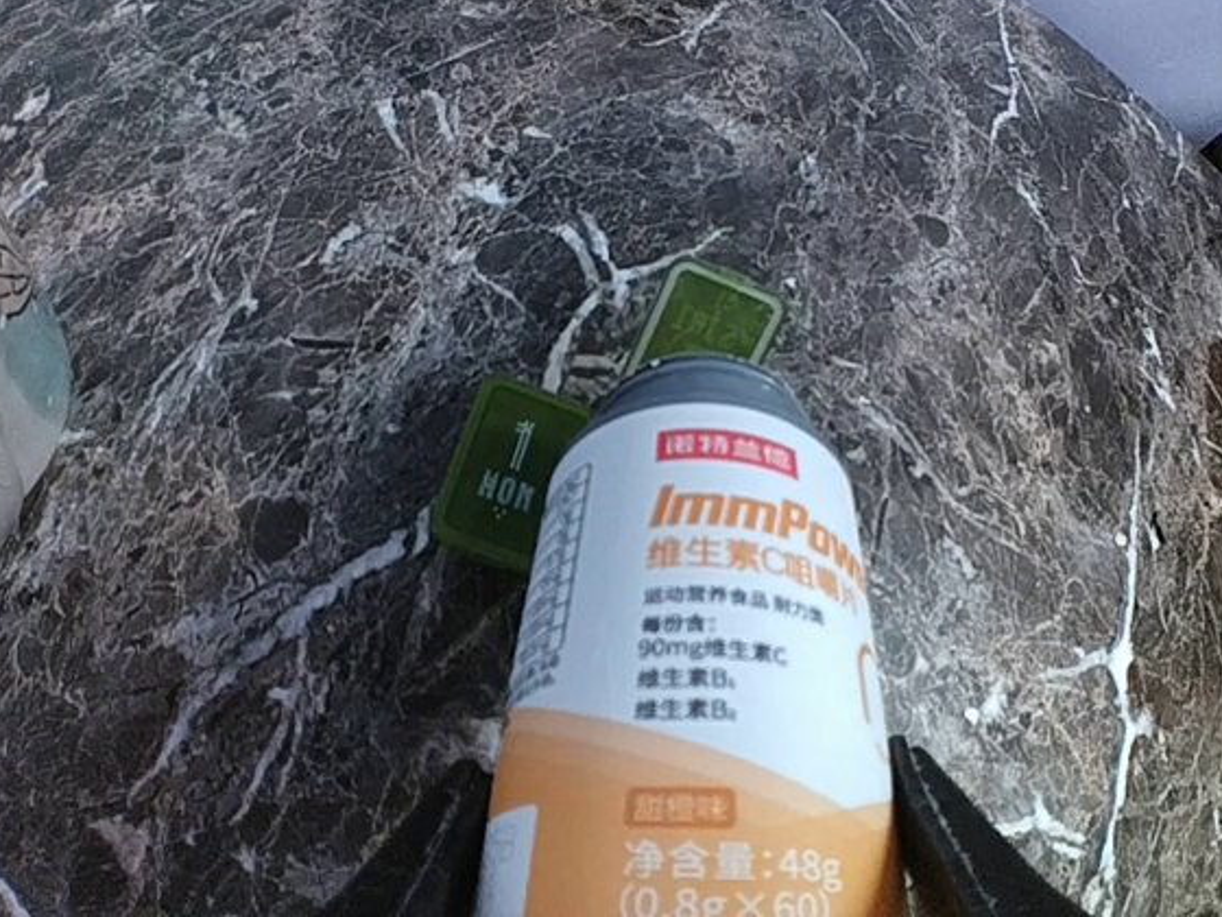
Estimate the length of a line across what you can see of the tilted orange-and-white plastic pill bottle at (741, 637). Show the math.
True span ≈ 4.6 cm
Endpoints: (520, 637), (873, 637)
Span in the image = 873 - 520 = 353 px
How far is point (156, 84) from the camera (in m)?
0.190
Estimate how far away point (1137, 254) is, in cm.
33.3
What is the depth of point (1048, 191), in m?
0.324
